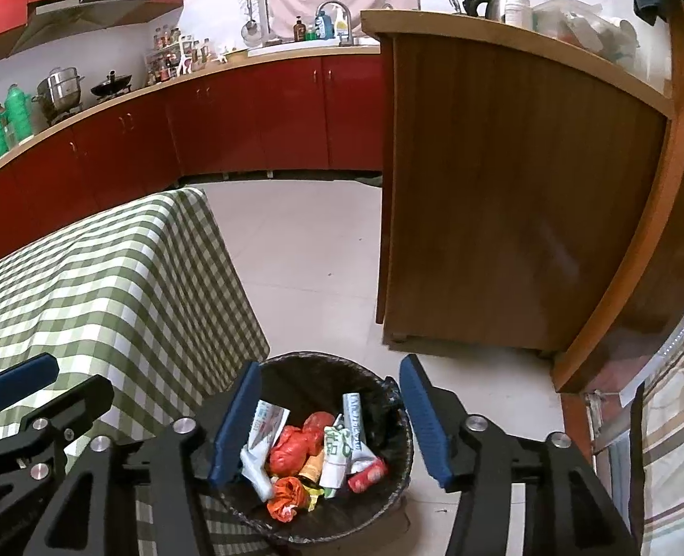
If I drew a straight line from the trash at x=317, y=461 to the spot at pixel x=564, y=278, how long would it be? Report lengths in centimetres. 61.3 centimetres
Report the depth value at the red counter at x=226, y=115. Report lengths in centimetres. 150.4 centimetres
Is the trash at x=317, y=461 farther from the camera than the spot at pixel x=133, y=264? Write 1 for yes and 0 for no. 1
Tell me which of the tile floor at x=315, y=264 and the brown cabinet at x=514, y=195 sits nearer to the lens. the brown cabinet
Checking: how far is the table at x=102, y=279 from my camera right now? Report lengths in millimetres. 203 millimetres
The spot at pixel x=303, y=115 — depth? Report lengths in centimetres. 145.8 centimetres
